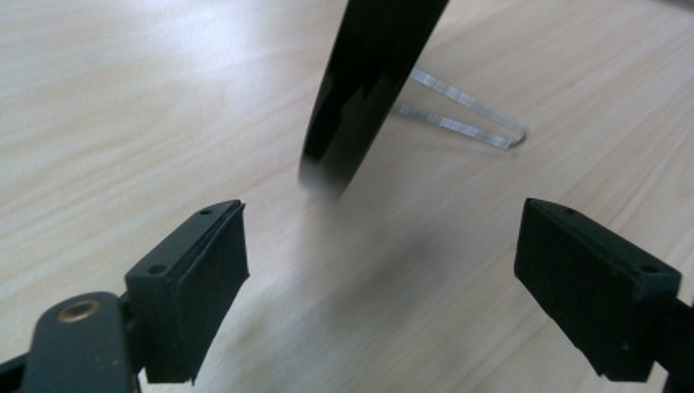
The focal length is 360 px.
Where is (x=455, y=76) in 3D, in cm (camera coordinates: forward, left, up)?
(20.5, -6.3, 7.0)

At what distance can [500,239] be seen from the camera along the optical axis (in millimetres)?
147

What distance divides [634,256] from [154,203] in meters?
0.15

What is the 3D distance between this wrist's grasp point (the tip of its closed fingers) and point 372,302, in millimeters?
32

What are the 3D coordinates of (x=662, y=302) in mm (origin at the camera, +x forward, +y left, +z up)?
(62, -55, -18)

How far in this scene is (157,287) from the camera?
2.42 inches

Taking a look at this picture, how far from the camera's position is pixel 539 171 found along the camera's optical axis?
0.560 ft

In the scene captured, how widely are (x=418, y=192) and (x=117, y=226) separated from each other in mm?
119

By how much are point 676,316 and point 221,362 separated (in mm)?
112

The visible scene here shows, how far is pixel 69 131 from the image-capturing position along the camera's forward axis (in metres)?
0.15

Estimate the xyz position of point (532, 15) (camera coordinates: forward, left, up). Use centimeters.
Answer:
(25.6, -13.4, 13.1)

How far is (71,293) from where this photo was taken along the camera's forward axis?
115 millimetres

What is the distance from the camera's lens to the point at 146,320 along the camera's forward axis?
63 millimetres

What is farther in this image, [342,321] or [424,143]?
[424,143]

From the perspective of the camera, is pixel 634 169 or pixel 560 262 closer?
pixel 560 262

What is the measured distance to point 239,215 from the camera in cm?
9.2

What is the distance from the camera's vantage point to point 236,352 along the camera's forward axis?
4.41 inches

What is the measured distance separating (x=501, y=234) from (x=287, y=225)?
88mm

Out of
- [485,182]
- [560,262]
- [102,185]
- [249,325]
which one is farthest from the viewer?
[485,182]

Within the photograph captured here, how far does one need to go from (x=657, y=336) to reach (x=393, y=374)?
7.2 centimetres

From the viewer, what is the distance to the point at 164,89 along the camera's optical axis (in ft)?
0.56

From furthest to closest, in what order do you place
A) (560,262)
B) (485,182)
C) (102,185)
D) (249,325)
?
(485,182) → (102,185) → (249,325) → (560,262)

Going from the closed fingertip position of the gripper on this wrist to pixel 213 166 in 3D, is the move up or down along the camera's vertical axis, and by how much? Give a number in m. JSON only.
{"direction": "up", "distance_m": 0.020}

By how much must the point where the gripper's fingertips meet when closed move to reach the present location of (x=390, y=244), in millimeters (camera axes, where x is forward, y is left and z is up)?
(26, -7, -11)

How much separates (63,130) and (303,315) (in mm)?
130

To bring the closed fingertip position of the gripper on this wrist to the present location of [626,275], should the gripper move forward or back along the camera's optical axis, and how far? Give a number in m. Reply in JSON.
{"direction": "back", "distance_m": 0.050}
